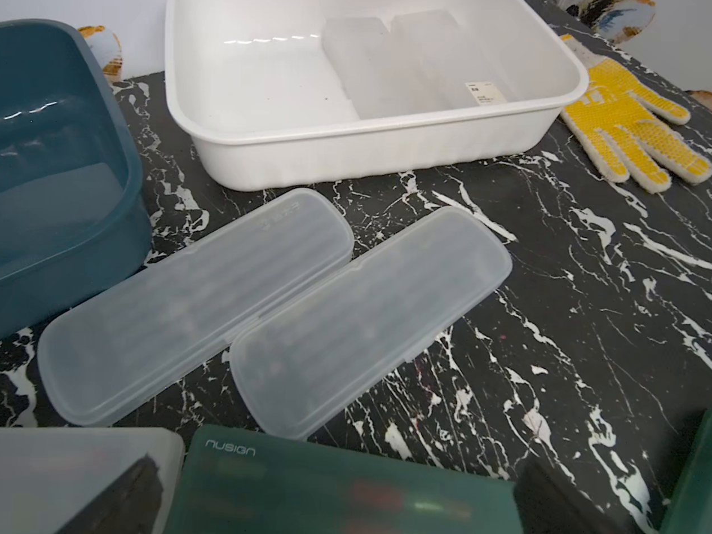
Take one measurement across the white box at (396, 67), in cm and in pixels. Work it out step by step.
Actual size ≈ 34.6 cm
Opposite edges: (165, 86), (573, 54)
Size in the image = √((573 - 165)² + (86 - 54)²) = 409 px
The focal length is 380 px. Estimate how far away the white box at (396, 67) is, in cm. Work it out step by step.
Depth = focal length × actual size / size in the image = 380 × 34.6 / 409 = 32.1 cm
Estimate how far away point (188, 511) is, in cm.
18.9
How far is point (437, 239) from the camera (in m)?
0.293
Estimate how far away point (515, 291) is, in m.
0.294
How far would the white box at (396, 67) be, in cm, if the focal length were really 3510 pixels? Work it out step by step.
Depth = focal length × actual size / size in the image = 3510 × 34.6 / 409 = 296.9 cm
